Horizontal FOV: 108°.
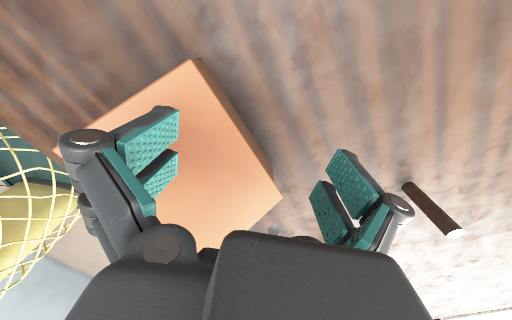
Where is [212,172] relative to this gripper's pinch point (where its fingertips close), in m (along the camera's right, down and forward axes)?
(-0.040, 0.013, 0.051)

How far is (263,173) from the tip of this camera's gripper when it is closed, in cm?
8.0

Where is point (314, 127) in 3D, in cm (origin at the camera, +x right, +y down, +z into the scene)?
(8.1, -4.5, 25.9)

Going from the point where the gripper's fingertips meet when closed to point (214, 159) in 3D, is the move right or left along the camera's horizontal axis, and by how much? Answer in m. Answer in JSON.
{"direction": "left", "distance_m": 0.038}

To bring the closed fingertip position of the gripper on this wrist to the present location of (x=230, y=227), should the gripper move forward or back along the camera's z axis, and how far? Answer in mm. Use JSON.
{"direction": "forward", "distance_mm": 79}

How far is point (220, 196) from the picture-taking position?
0.650 ft

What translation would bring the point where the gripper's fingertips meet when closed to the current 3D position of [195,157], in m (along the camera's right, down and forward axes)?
(-0.053, -0.002, 0.039)

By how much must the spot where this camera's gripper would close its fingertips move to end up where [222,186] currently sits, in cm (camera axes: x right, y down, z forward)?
(-3.2, 2.8, 6.0)

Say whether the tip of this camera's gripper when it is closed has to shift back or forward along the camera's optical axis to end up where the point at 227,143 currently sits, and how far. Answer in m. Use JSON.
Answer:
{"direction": "forward", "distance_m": 0.049}

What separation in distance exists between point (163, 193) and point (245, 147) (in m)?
0.089

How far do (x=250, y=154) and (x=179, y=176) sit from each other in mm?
73

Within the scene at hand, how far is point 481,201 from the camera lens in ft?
1.115

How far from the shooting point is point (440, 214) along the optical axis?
253 millimetres

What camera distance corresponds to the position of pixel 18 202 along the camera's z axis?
0.854 m

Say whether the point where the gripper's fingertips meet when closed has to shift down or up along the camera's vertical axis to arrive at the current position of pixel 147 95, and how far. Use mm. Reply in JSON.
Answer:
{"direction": "up", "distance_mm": 50}

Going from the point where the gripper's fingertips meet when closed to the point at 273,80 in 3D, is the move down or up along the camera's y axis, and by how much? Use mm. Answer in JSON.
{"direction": "up", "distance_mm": 95}

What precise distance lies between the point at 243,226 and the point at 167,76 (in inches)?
6.77

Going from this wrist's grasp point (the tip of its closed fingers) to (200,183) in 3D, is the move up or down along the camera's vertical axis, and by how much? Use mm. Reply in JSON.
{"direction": "down", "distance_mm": 23}

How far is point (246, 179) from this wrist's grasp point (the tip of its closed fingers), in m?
0.074

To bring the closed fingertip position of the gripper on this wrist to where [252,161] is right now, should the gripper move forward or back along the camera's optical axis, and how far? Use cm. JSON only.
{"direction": "forward", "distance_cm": 6.7}
